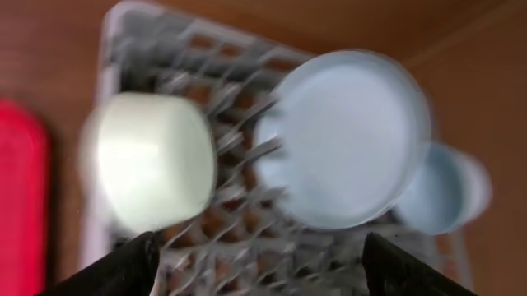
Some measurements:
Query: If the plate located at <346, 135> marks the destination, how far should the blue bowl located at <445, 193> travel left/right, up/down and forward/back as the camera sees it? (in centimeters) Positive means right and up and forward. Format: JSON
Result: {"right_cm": -14.7, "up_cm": 7.3, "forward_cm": -5.6}
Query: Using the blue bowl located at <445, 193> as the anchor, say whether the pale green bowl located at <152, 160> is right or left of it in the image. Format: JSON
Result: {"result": "left"}
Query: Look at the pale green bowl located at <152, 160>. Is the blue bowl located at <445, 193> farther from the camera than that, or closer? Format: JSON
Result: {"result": "farther"}
